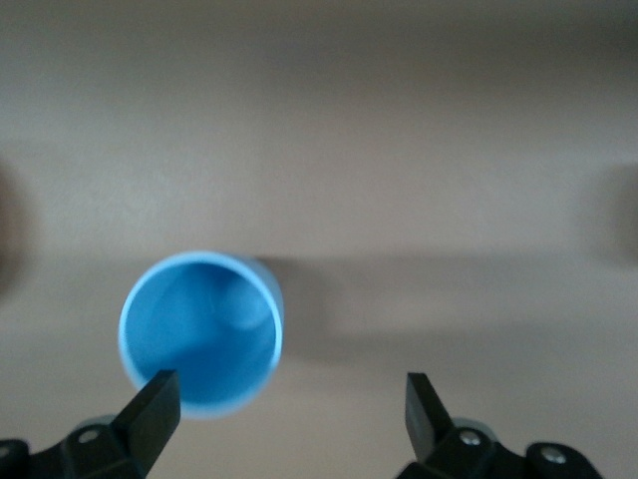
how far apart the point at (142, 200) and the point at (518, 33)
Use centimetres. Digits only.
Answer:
30.5
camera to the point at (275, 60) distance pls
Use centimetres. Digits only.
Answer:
28.0
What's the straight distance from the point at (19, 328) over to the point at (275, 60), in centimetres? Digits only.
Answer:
27.9
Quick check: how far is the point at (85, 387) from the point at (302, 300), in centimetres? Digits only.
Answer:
18.0
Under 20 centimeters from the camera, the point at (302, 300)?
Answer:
No
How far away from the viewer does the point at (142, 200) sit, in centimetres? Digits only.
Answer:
28.5
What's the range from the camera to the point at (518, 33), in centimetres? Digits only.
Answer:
28.2
